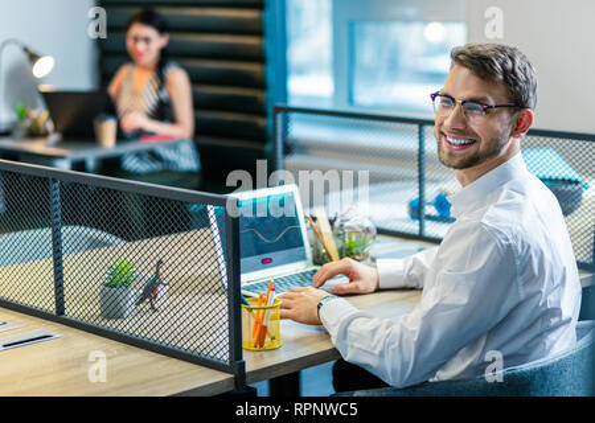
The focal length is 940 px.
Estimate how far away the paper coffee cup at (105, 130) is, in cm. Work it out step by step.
Opposite edges: (105, 116), (105, 148)
Actual size across the view ~ 17.2 cm
Apparent size = 148 - 116 = 32 px
Depth = focal length * actual size / apparent size = 940 * 17.2 / 32 = 505.2 cm
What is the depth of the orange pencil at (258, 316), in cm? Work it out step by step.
Opposite edges: (258, 295), (258, 347)
Actual size across the view ~ 11.8 cm
Apparent size = 347 - 295 = 52 px
Depth = focal length * actual size / apparent size = 940 * 11.8 / 52 = 213.3 cm
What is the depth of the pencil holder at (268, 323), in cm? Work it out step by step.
Opposite edges: (257, 297), (257, 350)
Actual size across the view ~ 12.1 cm
Apparent size = 350 - 297 = 53 px
Depth = focal length * actual size / apparent size = 940 * 12.1 / 53 = 214.6 cm
